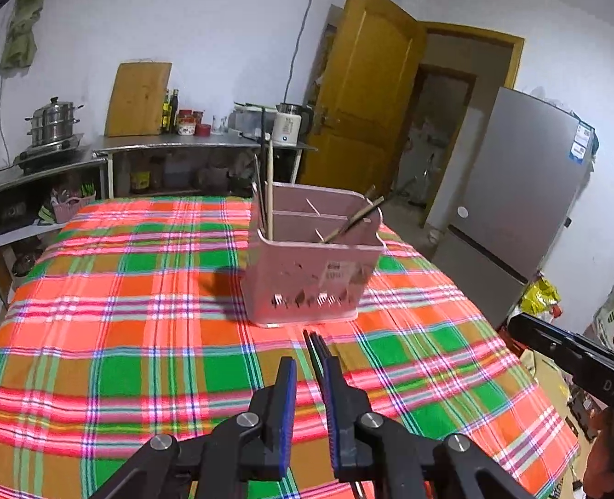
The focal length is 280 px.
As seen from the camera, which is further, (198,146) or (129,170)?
(129,170)

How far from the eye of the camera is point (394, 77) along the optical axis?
174.3 cm

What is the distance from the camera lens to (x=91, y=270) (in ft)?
1.034

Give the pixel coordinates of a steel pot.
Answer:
(54, 120)

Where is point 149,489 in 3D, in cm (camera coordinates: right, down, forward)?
(-3.8, 5.4, 4.0)

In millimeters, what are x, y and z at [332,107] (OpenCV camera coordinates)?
(155, -905, 1624)

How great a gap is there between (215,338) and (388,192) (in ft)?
11.896

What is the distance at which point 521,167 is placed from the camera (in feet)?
3.015

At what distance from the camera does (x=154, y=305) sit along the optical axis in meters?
0.297

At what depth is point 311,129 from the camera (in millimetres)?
1578

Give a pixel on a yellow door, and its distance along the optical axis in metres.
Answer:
(362,90), 1.670 metres

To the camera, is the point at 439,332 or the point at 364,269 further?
the point at 439,332

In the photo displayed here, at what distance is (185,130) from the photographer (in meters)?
1.386

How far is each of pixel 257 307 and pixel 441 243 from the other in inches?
48.78

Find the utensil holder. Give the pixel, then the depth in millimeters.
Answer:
(314, 265), 299 millimeters

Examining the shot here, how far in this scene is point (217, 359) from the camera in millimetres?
261

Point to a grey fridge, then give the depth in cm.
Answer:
(514, 191), 96.6 cm

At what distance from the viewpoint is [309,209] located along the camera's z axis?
355 millimetres

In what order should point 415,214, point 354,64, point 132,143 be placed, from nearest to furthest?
point 132,143, point 354,64, point 415,214

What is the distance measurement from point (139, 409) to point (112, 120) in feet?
5.301

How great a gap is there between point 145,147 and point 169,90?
54.2 centimetres
